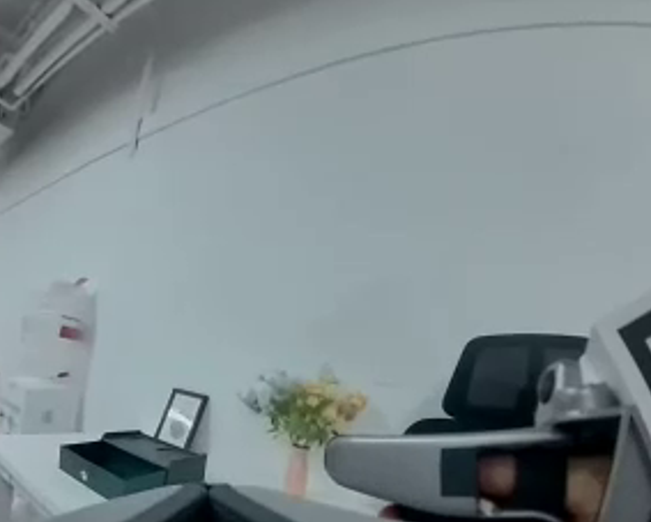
The surface at (440, 451) or the surface at (426, 355): which one is farther away from the camera?
the surface at (426, 355)
Which is further into the scene, the surface at (500, 159) or the surface at (120, 228)?
the surface at (120, 228)
What's nearer the camera in this picture, the surface at (173, 396) or the surface at (327, 12)?
the surface at (173, 396)
